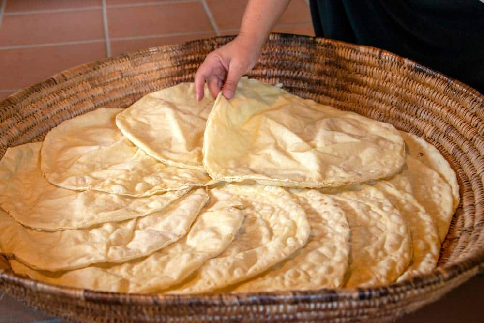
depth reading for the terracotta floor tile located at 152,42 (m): 2.07
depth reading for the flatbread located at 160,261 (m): 1.17
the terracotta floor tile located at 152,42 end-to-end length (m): 0.28
